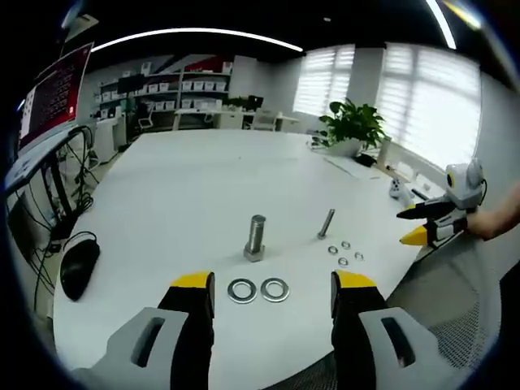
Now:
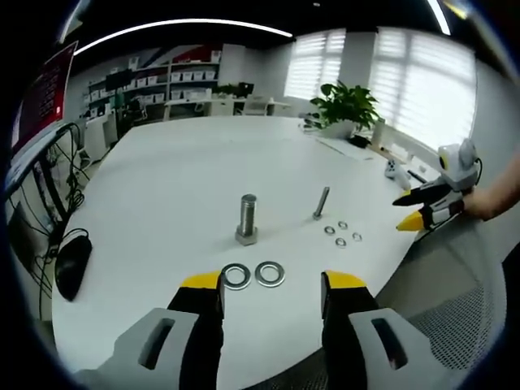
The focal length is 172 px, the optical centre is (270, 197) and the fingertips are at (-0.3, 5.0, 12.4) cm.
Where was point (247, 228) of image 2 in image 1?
[255, 246]
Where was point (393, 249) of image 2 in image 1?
[394, 267]
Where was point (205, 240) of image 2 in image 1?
[214, 254]
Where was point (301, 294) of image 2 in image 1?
[303, 309]
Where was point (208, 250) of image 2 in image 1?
[215, 265]
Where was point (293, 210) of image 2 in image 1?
[299, 229]
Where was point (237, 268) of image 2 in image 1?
[244, 283]
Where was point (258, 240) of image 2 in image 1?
[265, 257]
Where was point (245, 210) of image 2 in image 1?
[255, 230]
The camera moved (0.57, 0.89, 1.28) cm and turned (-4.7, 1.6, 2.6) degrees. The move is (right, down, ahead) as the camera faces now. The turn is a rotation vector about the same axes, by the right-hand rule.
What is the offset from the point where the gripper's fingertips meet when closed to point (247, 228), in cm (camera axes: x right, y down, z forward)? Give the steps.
Match in image 1: (255, 246)
Lens distortion: small
With the camera's turn undone = (255, 246) rotated by (4.7, -1.6, -2.6) degrees = (252, 232)
Parallax in x = 252 - 247 = 5 px, too small to triangulate
Depth by eye: about 22.0 cm
Right of the camera = (x - centre x) * depth / focal length = (247 - 270) * 22.0 / 172 = -2.9 cm
Down from the camera = (y - centre y) * depth / focal length = (228 - 197) * 22.0 / 172 = 4.0 cm
Offset = (right, down, depth) - fingertips = (-2.9, 4.0, 22.0) - (-0.3, 5.0, 12.4) = (-2.6, -1.0, 9.6) cm
If I closed now, would that point be between the fingertips? no
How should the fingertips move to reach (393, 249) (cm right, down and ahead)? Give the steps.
Match in image 1: (394, 267)
Lens distortion: too large to triangulate
Depth by eye: about 24.7 cm
Right of the camera: about 22.6 cm
Down from the camera: about 9.5 cm
Offset = (right, down, depth) - fingertips = (22.6, 9.5, 24.7) - (-0.3, 5.0, 12.4) = (22.9, 4.5, 12.3) cm
If I closed now, would that point be between the fingertips? no
